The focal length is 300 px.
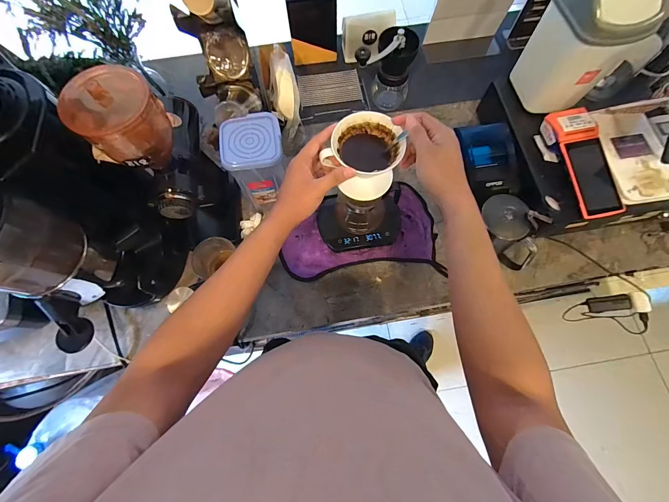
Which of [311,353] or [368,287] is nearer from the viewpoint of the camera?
[311,353]

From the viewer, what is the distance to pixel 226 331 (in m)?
0.382

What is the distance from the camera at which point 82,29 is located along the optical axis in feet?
1.921

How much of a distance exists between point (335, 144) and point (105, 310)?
56.3 centimetres

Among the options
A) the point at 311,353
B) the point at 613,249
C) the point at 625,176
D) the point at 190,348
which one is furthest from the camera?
the point at 613,249

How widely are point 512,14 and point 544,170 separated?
1.590ft

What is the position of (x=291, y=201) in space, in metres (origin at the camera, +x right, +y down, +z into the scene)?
(-0.061, -0.071, 0.430)

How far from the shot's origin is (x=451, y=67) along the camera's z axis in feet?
2.655

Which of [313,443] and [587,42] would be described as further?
[587,42]

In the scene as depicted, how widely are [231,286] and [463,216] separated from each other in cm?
31.2

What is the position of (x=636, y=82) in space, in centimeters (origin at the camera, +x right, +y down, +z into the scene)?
(70.5, -39.2, 70.1)

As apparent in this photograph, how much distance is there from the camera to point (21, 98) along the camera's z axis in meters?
0.364

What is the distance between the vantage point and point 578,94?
1.934 feet

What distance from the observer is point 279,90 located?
68.9 cm

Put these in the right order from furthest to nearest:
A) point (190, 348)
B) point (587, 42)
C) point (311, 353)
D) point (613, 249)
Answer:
1. point (613, 249)
2. point (587, 42)
3. point (311, 353)
4. point (190, 348)

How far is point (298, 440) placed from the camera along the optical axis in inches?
9.55

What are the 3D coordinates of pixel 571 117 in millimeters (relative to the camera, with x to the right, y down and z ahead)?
(451, -253, 572)

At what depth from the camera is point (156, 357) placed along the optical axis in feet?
1.036

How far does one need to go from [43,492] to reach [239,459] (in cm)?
12.3

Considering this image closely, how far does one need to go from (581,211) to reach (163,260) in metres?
0.793

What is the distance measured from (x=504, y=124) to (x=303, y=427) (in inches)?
26.94

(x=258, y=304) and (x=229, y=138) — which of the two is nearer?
(x=229, y=138)

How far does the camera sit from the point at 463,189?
39.2 centimetres
